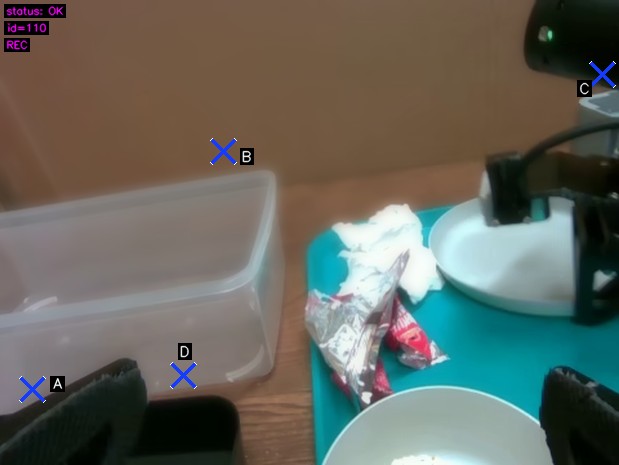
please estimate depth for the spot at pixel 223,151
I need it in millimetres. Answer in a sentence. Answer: I'd estimate 624 mm.
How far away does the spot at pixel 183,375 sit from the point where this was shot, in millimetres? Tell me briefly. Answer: Depth: 311 mm.
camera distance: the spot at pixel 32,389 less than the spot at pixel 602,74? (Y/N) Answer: N
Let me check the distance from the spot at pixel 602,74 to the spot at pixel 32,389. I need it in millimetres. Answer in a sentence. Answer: I'd say 421 mm.
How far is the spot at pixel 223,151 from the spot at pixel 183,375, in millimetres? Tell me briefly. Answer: Straight line: 384 mm.
